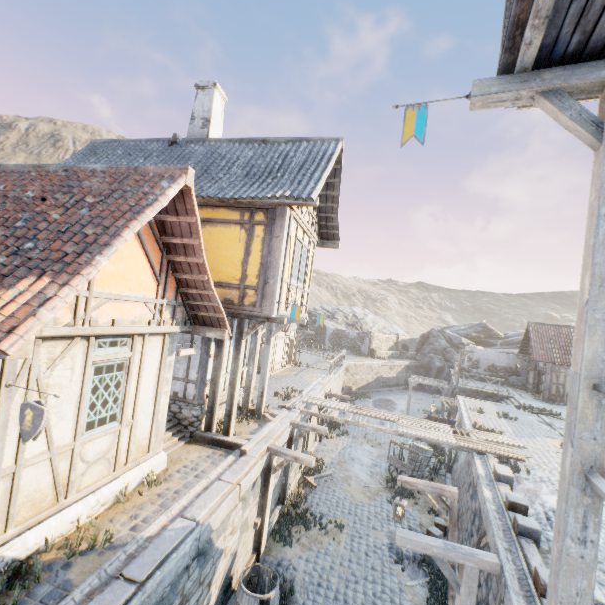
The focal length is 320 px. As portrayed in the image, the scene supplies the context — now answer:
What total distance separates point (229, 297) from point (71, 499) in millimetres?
5341

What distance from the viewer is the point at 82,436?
5492 millimetres

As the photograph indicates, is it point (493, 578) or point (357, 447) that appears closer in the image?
point (493, 578)

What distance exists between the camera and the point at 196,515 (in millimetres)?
5896

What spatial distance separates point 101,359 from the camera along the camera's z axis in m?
5.66

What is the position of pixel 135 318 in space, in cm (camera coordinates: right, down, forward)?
(-321, 30, 614)

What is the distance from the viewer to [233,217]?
910 cm

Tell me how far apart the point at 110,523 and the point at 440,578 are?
31.3 feet

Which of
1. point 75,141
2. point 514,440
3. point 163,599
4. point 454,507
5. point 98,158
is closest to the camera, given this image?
point 163,599

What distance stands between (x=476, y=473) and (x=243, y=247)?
9.77 m

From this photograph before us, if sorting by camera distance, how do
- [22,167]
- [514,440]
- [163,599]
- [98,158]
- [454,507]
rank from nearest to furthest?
1. [163,599]
2. [22,167]
3. [454,507]
4. [98,158]
5. [514,440]

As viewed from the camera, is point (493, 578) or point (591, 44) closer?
point (591, 44)

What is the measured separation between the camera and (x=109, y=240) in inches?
175

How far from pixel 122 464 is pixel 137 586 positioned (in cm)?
268

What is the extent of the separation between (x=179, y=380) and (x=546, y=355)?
89.0 ft

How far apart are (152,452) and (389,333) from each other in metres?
47.0

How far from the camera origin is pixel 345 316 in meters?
50.4

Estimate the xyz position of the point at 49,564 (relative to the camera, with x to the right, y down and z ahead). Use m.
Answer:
(-3.69, 3.83, 4.61)

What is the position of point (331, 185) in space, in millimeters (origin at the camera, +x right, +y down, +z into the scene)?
(1045, -4199, 11531)

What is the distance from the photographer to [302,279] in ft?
37.0

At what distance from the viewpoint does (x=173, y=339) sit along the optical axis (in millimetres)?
7671

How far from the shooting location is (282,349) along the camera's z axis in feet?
73.8

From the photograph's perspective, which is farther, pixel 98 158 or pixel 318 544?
pixel 98 158
